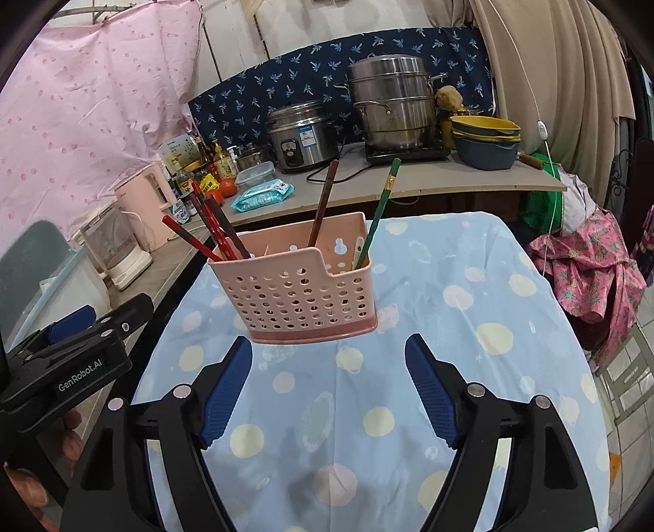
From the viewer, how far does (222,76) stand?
3.029 ft

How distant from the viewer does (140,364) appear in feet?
1.236

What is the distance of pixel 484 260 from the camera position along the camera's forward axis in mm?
374

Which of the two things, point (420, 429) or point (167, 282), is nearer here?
point (420, 429)

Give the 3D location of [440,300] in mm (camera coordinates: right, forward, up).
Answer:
(158, 332, -35)

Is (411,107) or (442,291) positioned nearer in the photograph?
(442,291)

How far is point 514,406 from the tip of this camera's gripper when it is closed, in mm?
93

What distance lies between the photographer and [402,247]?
17.63 inches

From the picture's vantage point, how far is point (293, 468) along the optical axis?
21.0cm

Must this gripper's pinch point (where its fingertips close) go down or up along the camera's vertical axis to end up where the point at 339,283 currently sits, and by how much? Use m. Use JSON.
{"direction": "up", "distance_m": 0.027}

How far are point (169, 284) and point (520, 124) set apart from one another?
1.364m

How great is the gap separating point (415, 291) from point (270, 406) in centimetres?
25.6

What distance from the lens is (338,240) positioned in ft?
1.029

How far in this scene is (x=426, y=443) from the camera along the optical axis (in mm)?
201

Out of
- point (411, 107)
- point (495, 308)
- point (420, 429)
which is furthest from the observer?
point (411, 107)

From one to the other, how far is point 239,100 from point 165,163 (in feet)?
1.517

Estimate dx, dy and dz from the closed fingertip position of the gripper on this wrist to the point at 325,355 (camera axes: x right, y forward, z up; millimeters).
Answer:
(-6, 186, -66)

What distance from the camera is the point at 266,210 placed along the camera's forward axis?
69.1 centimetres

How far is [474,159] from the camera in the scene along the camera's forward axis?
607 mm

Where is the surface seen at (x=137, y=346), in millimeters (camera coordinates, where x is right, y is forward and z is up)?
(-379, 384, -142)

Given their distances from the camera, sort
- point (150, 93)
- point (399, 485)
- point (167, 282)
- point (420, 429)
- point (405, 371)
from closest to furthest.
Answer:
point (399, 485), point (420, 429), point (405, 371), point (167, 282), point (150, 93)

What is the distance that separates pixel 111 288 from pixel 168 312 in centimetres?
29.9

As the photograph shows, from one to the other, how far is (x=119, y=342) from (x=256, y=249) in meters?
0.240

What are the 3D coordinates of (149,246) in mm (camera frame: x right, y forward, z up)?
(-550, 635, 87)

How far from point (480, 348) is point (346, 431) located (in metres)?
0.185

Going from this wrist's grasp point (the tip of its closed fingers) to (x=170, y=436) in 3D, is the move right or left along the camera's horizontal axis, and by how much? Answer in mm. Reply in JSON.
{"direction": "left", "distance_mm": 46}
